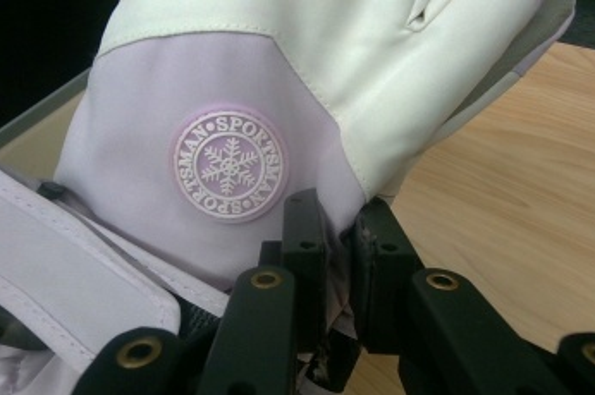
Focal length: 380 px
**Question:** How far should the jaws open to grab the snowflake badge?
**Answer:** 2.7 cm

**Question:** Say the depth of the snowflake badge.
**Answer:** 9.2 cm

